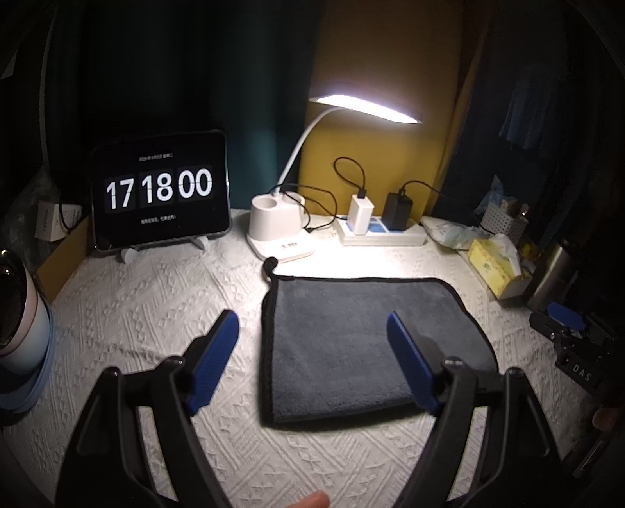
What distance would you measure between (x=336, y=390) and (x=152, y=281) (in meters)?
0.28

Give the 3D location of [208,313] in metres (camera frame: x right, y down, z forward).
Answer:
(-0.125, 0.076, 0.269)

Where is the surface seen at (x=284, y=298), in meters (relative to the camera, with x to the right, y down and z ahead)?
(-0.034, 0.059, 0.301)

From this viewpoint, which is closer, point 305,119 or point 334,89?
point 334,89

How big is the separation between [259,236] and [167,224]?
0.523ft

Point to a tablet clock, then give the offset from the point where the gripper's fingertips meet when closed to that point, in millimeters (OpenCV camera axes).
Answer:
[160, 195], offset (-245, -126, 198)

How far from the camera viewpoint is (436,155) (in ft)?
1.28

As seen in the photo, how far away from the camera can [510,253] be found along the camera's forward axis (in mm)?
327

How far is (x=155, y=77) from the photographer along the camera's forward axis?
26.4 cm

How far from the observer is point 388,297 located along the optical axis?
1.081 ft

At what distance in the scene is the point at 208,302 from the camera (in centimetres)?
28.3

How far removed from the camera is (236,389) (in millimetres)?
202

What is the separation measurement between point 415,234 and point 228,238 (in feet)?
1.20

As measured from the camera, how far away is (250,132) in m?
0.37

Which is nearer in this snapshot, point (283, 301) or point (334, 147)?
point (283, 301)

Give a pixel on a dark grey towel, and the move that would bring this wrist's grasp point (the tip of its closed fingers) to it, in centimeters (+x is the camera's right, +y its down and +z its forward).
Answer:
[359, 340], offset (5.8, 6.9, 13.3)

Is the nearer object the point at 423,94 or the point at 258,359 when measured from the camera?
the point at 258,359

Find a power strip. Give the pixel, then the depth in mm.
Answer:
(383, 231), 451 mm

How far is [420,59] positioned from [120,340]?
0.59 metres

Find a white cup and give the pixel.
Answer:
[22,326]

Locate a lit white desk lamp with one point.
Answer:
(281,231)

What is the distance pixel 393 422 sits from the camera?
0.19 metres
